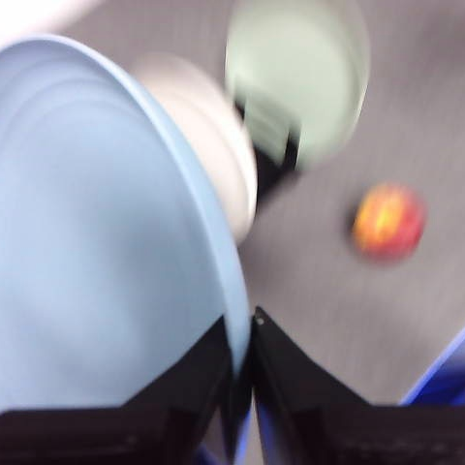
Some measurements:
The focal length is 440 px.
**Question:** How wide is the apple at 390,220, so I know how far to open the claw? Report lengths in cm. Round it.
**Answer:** Just about 7 cm.

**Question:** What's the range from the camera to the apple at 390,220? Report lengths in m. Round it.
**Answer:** The depth is 0.46 m.

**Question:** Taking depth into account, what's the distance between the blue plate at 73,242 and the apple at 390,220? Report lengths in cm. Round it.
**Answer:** About 35 cm.

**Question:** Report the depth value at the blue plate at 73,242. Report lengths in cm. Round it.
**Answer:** Roughly 19 cm from the viewpoint.

